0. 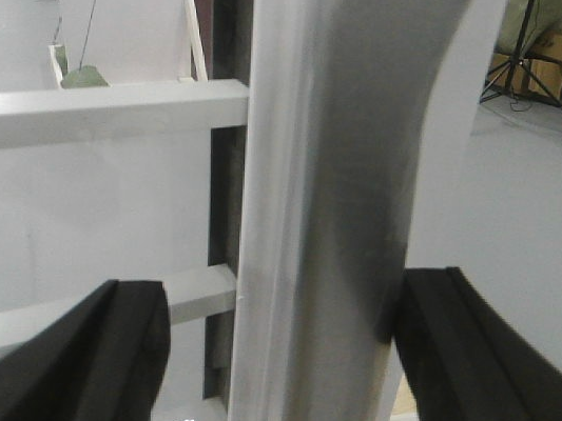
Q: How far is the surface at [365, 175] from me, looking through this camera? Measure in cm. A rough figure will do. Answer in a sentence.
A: In this image, the depth of the surface at [365, 175] is roughly 10 cm.
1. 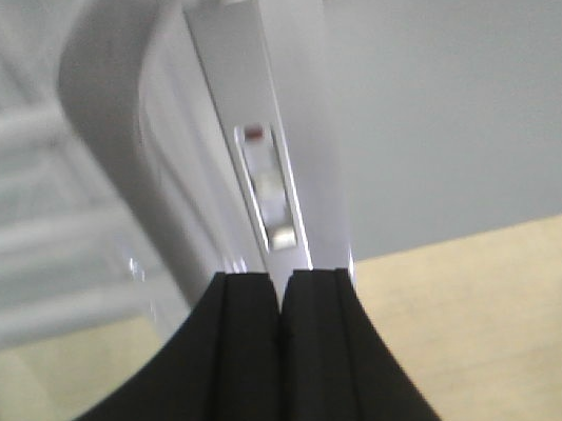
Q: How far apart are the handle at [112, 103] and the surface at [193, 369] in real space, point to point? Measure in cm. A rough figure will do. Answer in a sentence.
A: Measured point to point, the handle at [112, 103] and the surface at [193, 369] are 11 cm apart.
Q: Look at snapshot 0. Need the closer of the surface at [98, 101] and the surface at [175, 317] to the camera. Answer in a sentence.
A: Checking the surface at [98, 101] against the surface at [175, 317], the one with less depth is the surface at [98, 101].
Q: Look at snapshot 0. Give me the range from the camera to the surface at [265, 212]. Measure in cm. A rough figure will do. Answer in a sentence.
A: Along the camera's viewing axis, the surface at [265, 212] is 13 cm out.
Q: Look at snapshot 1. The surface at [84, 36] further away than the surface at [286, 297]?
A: yep
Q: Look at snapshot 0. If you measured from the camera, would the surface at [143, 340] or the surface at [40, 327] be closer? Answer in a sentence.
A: Weighing the surface at [143, 340] against the surface at [40, 327] for camera distance, the nearer is the surface at [143, 340].
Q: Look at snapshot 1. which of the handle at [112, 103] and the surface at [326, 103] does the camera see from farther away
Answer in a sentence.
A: Out of the handle at [112, 103] and the surface at [326, 103], the one further from the camera is the surface at [326, 103].
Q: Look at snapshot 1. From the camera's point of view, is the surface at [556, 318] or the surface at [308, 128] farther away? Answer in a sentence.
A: For the surface at [308, 128] versus the surface at [556, 318], the deeper object is the surface at [556, 318].
